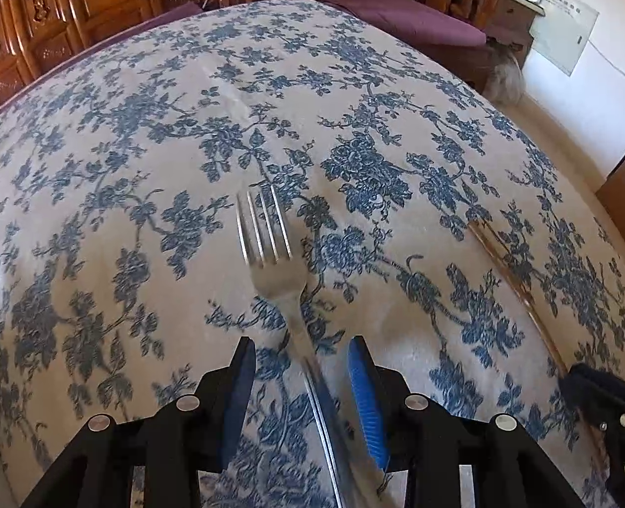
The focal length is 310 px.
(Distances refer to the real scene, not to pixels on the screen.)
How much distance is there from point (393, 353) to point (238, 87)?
9.51 inches

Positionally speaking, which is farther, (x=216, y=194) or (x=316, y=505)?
(x=216, y=194)

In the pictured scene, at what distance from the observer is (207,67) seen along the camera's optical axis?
261mm

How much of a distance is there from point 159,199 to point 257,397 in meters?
0.131

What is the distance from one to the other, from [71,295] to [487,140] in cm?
32.7

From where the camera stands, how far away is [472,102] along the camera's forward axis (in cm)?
25.2

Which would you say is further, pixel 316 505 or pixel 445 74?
pixel 445 74

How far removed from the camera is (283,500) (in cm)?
9.9

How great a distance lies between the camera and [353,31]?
1.073ft

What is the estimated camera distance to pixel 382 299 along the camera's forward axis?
0.483 feet

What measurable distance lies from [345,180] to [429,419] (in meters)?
0.145

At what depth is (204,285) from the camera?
0.481ft

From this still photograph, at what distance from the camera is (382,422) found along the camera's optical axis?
74 mm

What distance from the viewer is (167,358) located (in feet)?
0.416

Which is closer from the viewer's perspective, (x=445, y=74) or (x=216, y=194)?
(x=216, y=194)

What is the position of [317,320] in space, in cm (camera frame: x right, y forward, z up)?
(0.2, 14.1, -3.1)

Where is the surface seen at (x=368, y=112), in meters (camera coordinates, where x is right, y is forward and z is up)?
(0.045, 0.223, 0.114)

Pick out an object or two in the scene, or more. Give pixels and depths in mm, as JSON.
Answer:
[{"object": "tablecloth", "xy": [115, 210], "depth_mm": 168}, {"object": "fork", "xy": [272, 249], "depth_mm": 158}]
